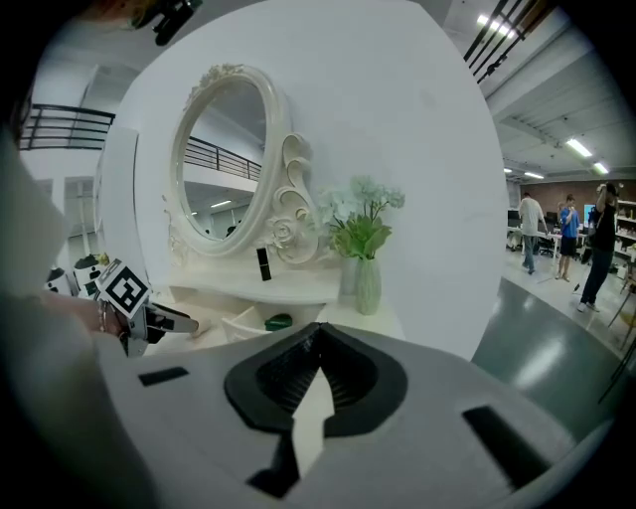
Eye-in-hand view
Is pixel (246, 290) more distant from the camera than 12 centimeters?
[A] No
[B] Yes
B
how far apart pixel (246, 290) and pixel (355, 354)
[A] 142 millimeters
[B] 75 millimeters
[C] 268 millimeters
C
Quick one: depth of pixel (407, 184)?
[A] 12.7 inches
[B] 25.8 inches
A
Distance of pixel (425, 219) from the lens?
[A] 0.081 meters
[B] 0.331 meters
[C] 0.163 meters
B
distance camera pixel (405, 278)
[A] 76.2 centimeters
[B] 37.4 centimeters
B
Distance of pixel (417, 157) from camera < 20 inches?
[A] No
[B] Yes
B
